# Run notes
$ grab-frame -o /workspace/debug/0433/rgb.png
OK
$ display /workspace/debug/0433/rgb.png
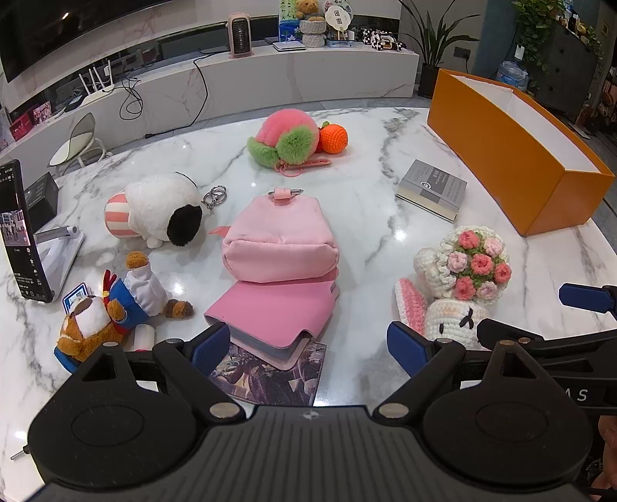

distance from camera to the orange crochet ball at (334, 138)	368 millimetres
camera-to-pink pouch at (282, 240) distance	213 millimetres
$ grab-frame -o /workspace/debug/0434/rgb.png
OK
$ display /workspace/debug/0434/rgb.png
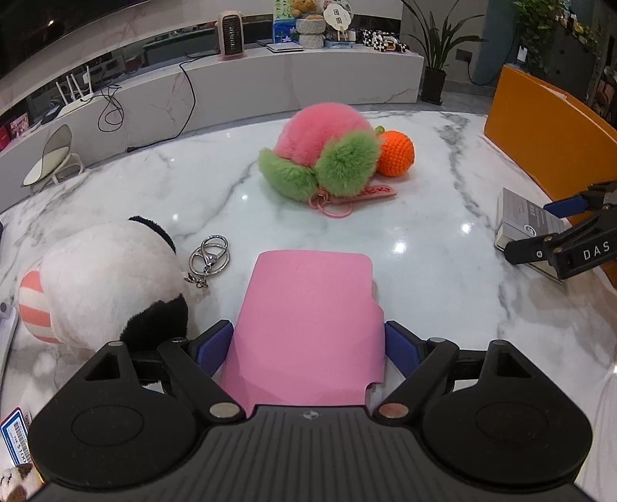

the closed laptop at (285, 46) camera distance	1096 millimetres
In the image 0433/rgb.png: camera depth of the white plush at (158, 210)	249 millimetres
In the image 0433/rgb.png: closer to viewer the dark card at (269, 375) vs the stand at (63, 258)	The dark card
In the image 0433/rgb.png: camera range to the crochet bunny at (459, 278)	199 millimetres
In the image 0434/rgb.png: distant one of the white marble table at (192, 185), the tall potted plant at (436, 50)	The tall potted plant
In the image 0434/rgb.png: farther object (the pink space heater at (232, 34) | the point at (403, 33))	The point at (403, 33)
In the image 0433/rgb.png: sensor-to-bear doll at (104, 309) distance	192 millimetres
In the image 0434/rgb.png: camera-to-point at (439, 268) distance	192 millimetres
